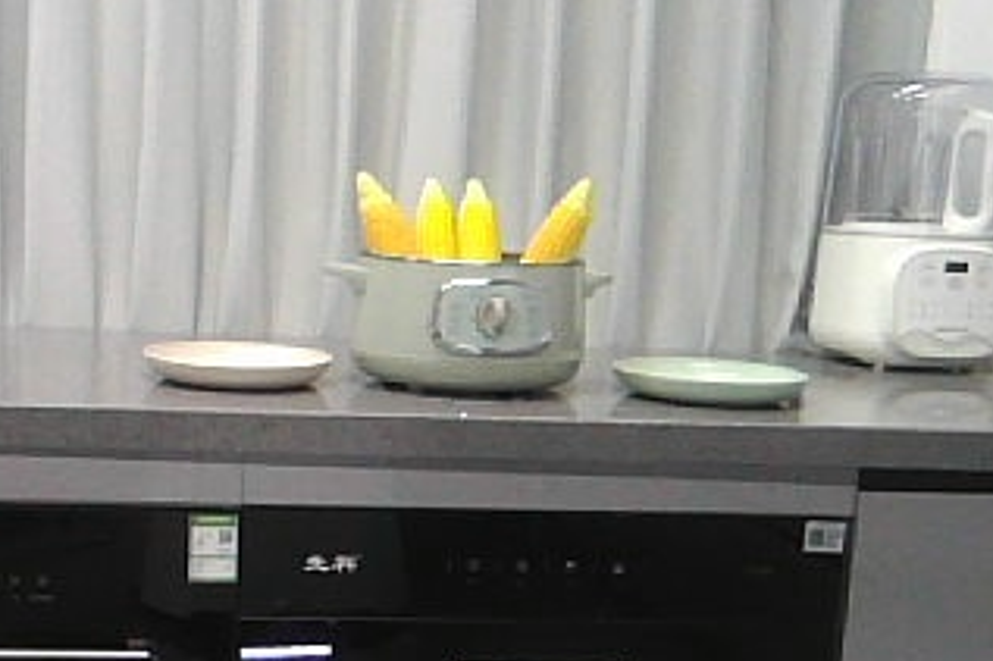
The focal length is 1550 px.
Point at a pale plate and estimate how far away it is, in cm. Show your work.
Position in the image: (693, 380)
Edges: (614, 373), (799, 388)
Apparent span = sqrt((799 - 614)^2 + (388 - 373)^2) = 186 px
True span ≈ 18.1 cm
Depth = focal length * true span / apparent span = 1550 * 18.1 / 186 = 150.8 cm
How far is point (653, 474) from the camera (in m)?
1.46
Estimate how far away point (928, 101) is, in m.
1.93
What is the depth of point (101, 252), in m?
2.02
